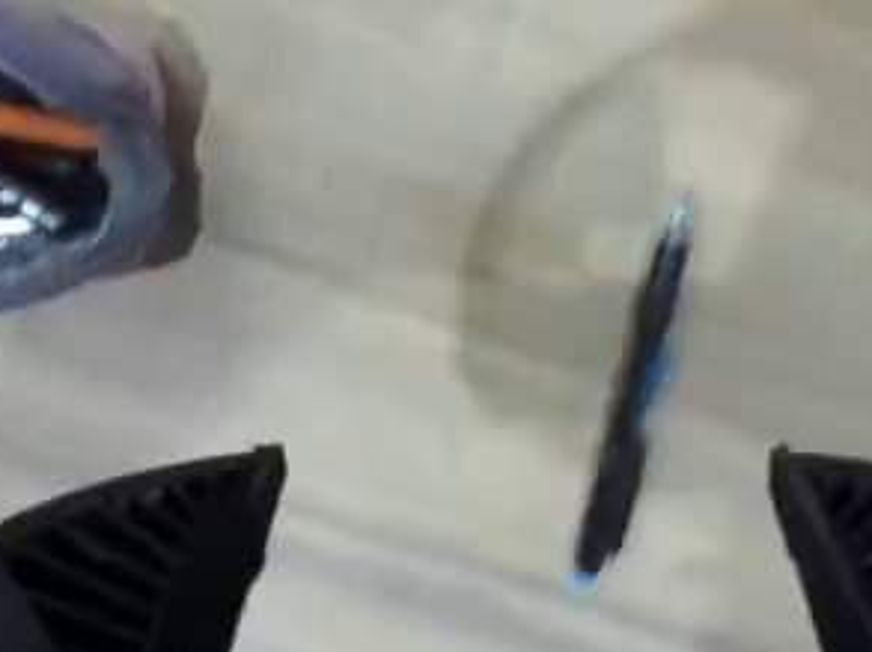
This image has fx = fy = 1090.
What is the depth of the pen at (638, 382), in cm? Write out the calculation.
Actual span: about 14.2 cm
Opposite edges: (591, 581), (685, 193)
Span in pixels = sqrt((685 - 591)^2 + (581 - 193)^2) = 399 px
Depth = focal length * actual span / span in pixels = 1090 * 14.2 / 399 = 38.8 cm
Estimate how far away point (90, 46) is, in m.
0.34
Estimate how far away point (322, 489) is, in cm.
40.7
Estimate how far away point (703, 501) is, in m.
0.39
